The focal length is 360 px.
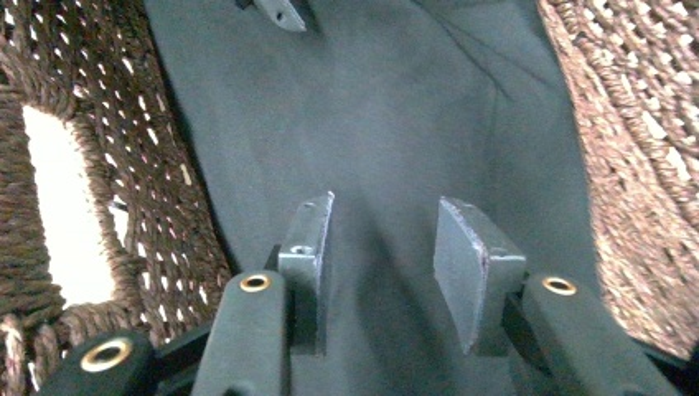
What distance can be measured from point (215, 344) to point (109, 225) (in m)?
0.109

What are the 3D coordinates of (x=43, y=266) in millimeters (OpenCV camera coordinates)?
(-90, 20, 104)

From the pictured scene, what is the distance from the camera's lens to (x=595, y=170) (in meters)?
0.188

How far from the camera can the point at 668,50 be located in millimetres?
164

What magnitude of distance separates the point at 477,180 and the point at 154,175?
165 mm

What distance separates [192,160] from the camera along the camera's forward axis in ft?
0.706

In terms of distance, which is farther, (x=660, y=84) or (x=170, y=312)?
(x=660, y=84)

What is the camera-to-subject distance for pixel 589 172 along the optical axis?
0.188 metres

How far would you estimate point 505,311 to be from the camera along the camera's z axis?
0.075 m

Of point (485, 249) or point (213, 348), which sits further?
point (485, 249)

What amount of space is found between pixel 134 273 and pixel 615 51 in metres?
0.256

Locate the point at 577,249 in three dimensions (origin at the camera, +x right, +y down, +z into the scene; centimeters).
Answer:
(11.5, 2.6, 17.9)

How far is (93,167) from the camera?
0.144m

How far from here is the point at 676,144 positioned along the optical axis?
17.8cm

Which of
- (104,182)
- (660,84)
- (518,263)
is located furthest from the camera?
(660,84)

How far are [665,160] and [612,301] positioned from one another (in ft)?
0.256

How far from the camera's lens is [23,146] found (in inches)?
4.54
